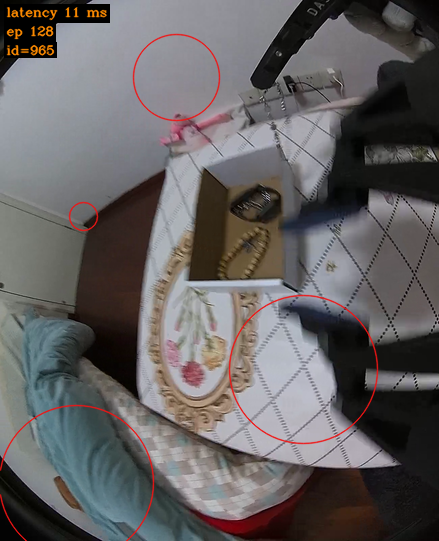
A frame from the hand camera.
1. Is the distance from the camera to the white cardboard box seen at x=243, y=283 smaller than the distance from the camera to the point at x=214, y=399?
Yes.
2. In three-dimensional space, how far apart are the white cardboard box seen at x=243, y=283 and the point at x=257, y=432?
About 20.9 cm.
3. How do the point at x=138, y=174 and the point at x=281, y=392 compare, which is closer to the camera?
The point at x=281, y=392.
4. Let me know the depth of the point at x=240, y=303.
About 27.7 cm.
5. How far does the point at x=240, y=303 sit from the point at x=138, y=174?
About 124.3 cm.
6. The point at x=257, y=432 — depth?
About 21.6 cm.
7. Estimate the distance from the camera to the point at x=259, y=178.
About 29.4 cm.
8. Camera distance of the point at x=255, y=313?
About 26.2 cm.
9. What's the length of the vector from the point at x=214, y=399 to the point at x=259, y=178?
About 33.7 cm.
